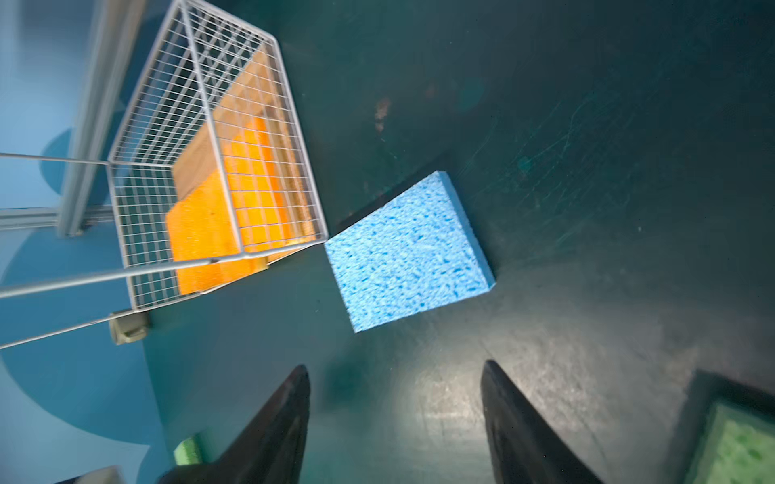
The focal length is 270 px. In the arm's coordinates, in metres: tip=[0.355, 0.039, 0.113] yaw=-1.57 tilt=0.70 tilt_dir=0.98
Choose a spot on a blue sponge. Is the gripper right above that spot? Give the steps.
Blue sponge: at (407, 259)
Going straight down, the gripper lands at: (470, 294)
Offset right in the picture: about -0.047 m
Offset up in the picture: about 0.015 m
Picture right, in the arm's axes = (cos(yaw), sin(yaw)) = (cos(-1.57), sin(-1.57)) = (0.001, -1.000)
Picture up, in the arm's axes = (-sin(yaw), cos(yaw)) = (1.000, 0.001)
Move = offset right * picture right + offset up * picture up = -0.047 * (0.001, -1.000) + 0.015 * (1.000, 0.001) = (0.015, 0.047) m
Goal = tip + move = (0.355, 0.039) + (0.015, 0.047) = (0.370, 0.086) m
Distance to move = sqrt(0.015^2 + 0.047^2) = 0.049 m
Lined up (within 0.02 m)? 0.049 >= 0.02, so no
